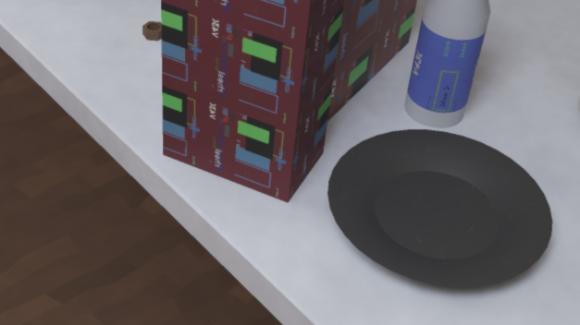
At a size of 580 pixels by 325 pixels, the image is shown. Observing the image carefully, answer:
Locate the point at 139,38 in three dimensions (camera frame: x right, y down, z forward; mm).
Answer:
(-123, -102, 748)

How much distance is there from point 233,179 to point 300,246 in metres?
0.072

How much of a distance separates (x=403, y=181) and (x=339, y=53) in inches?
4.01

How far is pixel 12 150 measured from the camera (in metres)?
1.674

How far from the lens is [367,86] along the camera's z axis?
72.4cm

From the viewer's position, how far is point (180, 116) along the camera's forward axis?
2.006 feet

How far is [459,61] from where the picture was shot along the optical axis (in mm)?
651

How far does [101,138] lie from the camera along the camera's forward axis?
0.682 m

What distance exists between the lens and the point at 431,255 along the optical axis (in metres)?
0.585

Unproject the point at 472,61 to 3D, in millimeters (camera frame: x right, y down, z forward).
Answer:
(132, -73, 656)

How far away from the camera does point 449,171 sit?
2.121 feet

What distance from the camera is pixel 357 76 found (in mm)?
699

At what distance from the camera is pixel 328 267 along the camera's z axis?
576mm

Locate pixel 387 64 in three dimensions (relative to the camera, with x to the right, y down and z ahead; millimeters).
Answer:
(80, -81, 750)

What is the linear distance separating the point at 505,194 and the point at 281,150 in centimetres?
16.1
